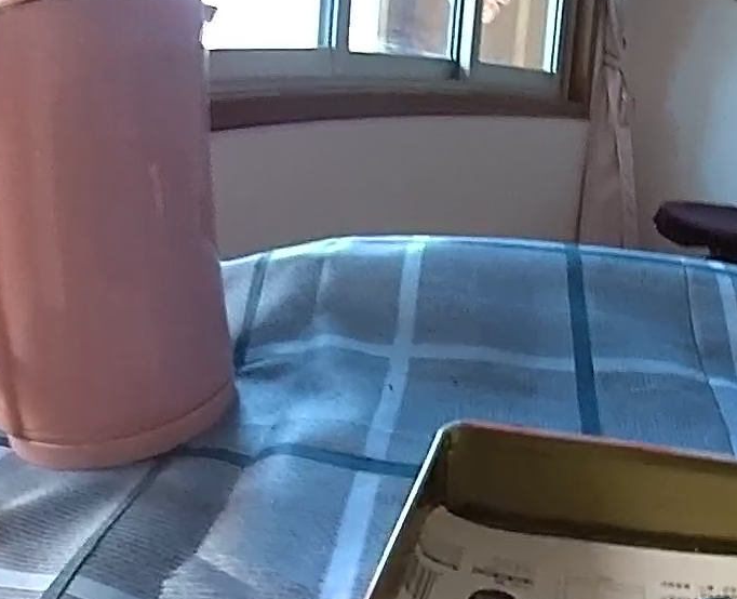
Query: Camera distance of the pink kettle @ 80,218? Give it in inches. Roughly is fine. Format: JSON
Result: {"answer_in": 11}
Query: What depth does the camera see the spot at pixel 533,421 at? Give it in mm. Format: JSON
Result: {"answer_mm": 323}
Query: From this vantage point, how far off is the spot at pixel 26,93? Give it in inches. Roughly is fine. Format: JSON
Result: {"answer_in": 10}
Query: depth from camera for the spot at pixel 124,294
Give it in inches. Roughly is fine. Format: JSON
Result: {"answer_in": 12}
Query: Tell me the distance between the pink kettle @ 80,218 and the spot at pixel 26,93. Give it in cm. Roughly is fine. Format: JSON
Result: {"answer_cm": 6}
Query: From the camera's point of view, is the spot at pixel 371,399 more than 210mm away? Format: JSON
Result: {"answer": true}
